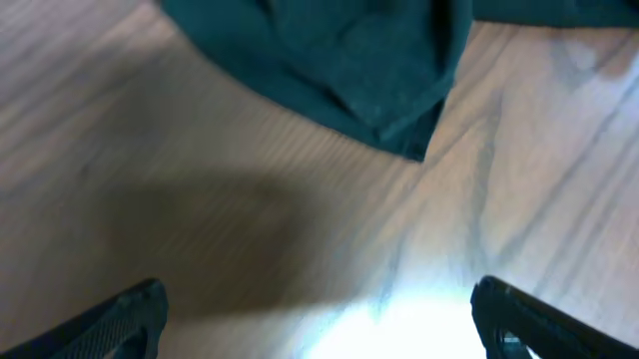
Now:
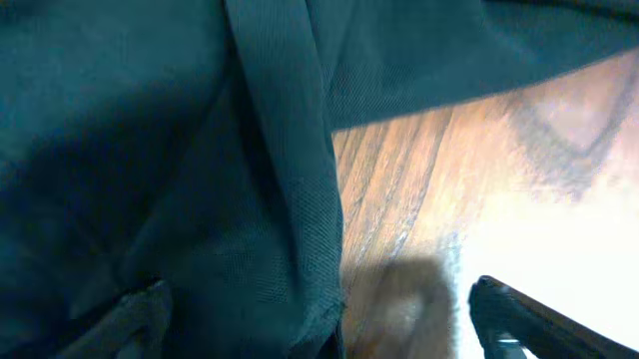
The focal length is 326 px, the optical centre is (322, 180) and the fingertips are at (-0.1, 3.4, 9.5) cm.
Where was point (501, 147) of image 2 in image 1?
[540, 56]
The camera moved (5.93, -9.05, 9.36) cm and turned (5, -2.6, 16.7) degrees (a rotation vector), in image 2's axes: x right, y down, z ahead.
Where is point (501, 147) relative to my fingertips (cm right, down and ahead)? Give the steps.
Same point in image 1: (540, 56)
Lens distortion: small
Corrected for the turn = (540, 56) rotated by (-5, 2.6, -16.7) degrees = (512, 26)
Shift in y = 26 − 147 = -121 px
Pixels from centre = 26 − 180 = -154 px
Depth = (focal length × move down − pixels from centre × move ahead) / shift = (326 × (-9.05) − (-154) × 9.36) / (-121) = (-2950.3 − (-1441.44)) / (-121) = -1508.86 / (-121) = 12.5 cm
Right of the camera = (x − centre x) × depth / focal length = (501 − 322) × 12.5 / 326 = 6.9 cm
Down from the camera = (y − centre y) × depth / focal length = (147 − 180) × 12.5 / 326 = -1.3 cm
Offset = (right, down, depth) − fingertips = (6.9, -1.3, 12.5) − (-0.1, 3.4, 9.5) = (7.0, -4.7, 3.0) cm
Would closing now pinch that exact spot? no
